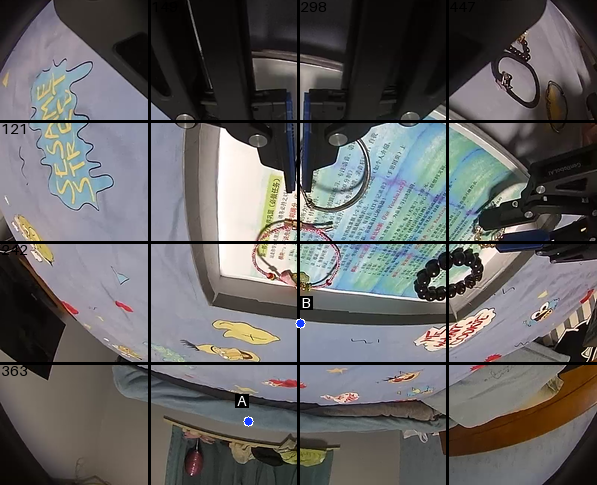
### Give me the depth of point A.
about 78.8 centimetres

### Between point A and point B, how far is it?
about 91.5 centimetres

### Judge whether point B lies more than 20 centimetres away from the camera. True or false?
true

